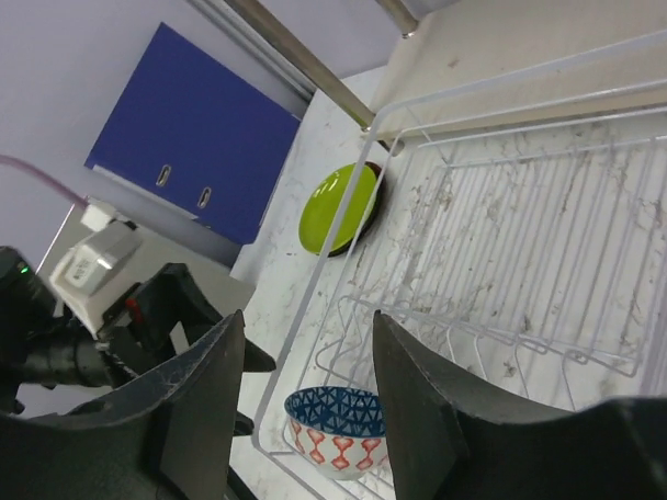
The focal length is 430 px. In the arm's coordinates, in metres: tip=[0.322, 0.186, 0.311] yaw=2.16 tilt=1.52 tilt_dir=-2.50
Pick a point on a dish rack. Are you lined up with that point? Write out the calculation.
Dish rack: pixel (515, 247)
Where the gripper would land if lowered straight down: (586, 456)
Error right in the image ≈ 0.003 m
Error up in the image ≈ 0.197 m
Image right, in the arm's axes = (cos(yaw), sin(yaw)) = (cos(2.16), sin(2.16)) = (-0.556, 0.831)
Image up, in the arm's axes = (-sin(yaw), cos(yaw)) = (-0.831, -0.556)
Move = error right × image right + error up × image up = 0.003 × (-0.556, 0.831) + 0.197 × (-0.831, -0.556) = (-0.165, -0.107) m
New position = tip + move = (0.322, 0.186) + (-0.165, -0.107) = (0.157, 0.079) m
Length of the move = √((-0.165)² + (-0.107)²) = 0.197 m
Lined up (within 0.02 m)? 0.197 ≥ 0.02, so no
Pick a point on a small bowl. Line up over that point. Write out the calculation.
Small bowl: pixel (336, 422)
Where the gripper would land if lowered straight down: (586, 456)
Error right in the image ≈ -0.205 m
Error up in the image ≈ 0.058 m
Image right, in the arm's axes = (cos(yaw), sin(yaw)) = (cos(2.16), sin(2.16)) = (-0.556, 0.831)
Image up, in the arm's axes = (-sin(yaw), cos(yaw)) = (-0.831, -0.556)
Move = error right × image right + error up × image up = -0.205 × (-0.556, 0.831) + 0.058 × (-0.831, -0.556) = (0.066, -0.203) m
New position = tip + move = (0.322, 0.186) + (0.066, -0.203) = (0.388, -0.017) m
Length of the move = √(0.066² + (-0.203)²) = 0.213 m
Lined up before the move (within 0.02 m)? 0.213 ≥ 0.02, so no
